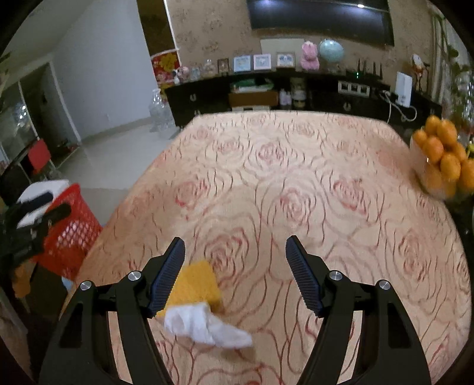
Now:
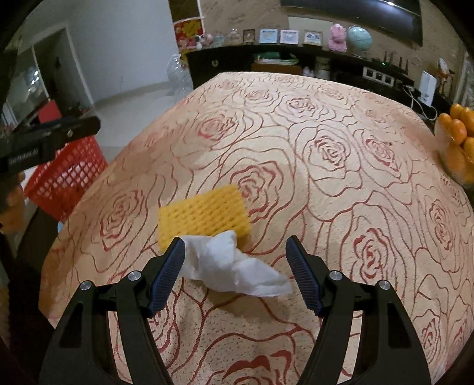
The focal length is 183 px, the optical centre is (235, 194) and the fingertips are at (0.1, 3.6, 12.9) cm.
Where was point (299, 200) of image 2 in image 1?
[263, 264]
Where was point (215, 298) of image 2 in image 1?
[199, 347]
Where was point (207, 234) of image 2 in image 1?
[187, 304]
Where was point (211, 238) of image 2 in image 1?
[191, 306]
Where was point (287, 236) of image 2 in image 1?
[251, 298]
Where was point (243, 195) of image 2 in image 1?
[215, 266]
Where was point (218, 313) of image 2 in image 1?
[203, 356]
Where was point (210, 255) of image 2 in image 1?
[189, 321]
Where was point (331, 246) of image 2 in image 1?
[288, 304]
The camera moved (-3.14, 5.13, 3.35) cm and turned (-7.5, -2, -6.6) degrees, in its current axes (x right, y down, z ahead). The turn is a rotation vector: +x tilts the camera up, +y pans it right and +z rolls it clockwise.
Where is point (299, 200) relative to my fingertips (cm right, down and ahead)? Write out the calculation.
Match in image 1: (263, 264)
Lens distortion: too large to triangulate
Depth ≈ 16.5 cm
Right of the camera ≈ 6.1 cm
Down from the camera ≈ 0.5 cm
Offset = (right, down, depth) − fingertips = (6.1, 0.5, 16.5) − (0.1, 3.6, 12.9) = (6.0, -3.1, 3.6) cm
Would the fingertips close on that exact spot? no
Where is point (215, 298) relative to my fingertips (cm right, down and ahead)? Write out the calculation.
Match in image 1: (199, 347)
Lens distortion: too large to triangulate
Depth ≈ 11.8 cm
Right of the camera ≈ -1.5 cm
Down from the camera ≈ 7.6 cm
Offset = (right, down, depth) − fingertips = (-1.5, 7.6, 11.8) − (0.1, 3.6, 12.9) = (-1.6, 4.0, -1.1) cm
Would the fingertips close on that exact spot? no
